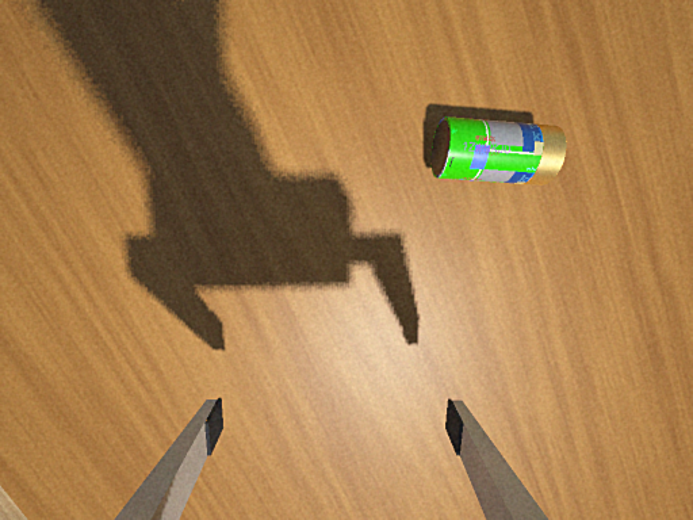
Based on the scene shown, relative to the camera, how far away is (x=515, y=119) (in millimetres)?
171

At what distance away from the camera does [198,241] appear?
6.84 inches

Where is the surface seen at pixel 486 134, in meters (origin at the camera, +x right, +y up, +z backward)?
(0.058, 0.051, -0.148)

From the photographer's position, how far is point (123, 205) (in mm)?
168

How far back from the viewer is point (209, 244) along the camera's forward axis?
17.4 cm

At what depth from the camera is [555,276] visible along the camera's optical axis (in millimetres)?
189

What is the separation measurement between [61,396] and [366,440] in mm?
162

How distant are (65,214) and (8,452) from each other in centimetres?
13.4

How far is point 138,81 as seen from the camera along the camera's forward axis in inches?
6.21

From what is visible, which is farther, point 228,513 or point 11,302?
point 228,513

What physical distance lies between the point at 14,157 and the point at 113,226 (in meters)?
0.050

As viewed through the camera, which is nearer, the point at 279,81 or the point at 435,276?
the point at 279,81

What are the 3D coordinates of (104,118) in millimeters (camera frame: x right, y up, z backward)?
(-108, 63, -160)

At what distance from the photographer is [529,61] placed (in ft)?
0.546

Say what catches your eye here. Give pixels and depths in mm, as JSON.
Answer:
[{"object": "battery", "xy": [497, 150], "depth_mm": 148}]

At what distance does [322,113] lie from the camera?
0.542ft

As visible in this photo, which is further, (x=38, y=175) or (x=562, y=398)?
(x=562, y=398)

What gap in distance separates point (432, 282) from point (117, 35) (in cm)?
18.1
